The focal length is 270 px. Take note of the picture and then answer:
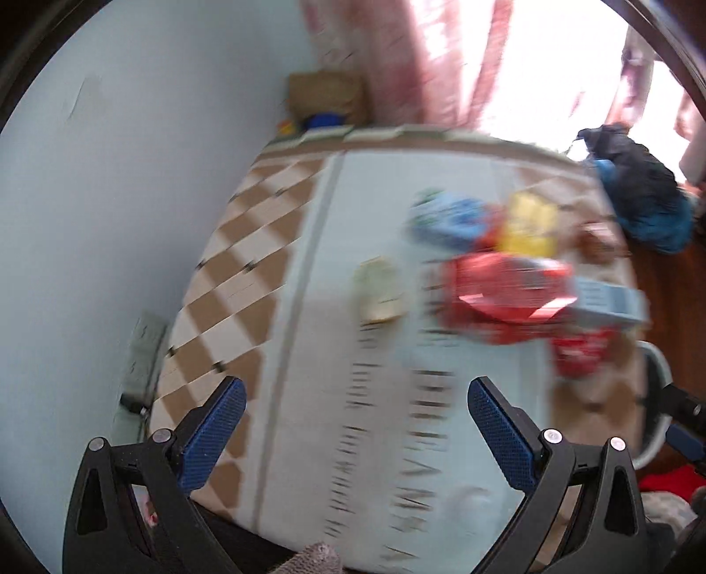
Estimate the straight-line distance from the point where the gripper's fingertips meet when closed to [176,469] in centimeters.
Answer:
9.3

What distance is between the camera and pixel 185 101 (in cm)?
44.5

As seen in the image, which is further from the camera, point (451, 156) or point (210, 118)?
point (210, 118)

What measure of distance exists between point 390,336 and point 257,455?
6.37 inches

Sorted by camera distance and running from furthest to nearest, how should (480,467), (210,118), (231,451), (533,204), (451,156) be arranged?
(210,118)
(451,156)
(533,204)
(231,451)
(480,467)

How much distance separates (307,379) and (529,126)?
1.034 meters

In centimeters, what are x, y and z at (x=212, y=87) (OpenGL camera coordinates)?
(-39.8, 58.7, -50.0)

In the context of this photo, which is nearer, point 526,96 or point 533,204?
point 533,204

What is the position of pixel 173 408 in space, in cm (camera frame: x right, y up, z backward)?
(-20.1, -12.0, -23.2)

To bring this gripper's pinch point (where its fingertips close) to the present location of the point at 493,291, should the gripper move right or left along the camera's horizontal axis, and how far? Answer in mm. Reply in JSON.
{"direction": "right", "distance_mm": 96}

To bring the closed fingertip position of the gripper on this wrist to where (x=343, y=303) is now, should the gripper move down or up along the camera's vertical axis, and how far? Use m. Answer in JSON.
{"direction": "up", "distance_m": 0.031}

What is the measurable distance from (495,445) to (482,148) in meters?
0.367

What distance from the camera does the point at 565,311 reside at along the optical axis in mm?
154

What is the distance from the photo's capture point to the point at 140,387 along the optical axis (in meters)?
0.480

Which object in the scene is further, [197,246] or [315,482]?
[197,246]

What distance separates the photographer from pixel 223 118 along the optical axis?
0.587 metres

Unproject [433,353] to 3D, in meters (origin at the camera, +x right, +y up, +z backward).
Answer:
(0.064, -0.044, -0.215)

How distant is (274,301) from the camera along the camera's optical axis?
0.261 metres

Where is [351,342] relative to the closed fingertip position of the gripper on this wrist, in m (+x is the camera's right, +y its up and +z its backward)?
(-0.004, -0.002, -0.101)

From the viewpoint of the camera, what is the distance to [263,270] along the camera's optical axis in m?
0.280

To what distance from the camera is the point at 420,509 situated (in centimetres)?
16.3

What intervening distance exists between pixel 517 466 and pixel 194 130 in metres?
0.812

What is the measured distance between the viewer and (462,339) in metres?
0.214

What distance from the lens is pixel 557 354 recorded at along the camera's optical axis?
185 millimetres

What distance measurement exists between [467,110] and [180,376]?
1012 mm

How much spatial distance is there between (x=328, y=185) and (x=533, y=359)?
29.4 centimetres

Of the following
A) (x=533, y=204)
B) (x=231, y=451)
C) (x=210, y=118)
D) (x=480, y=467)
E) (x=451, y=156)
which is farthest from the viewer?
(x=210, y=118)
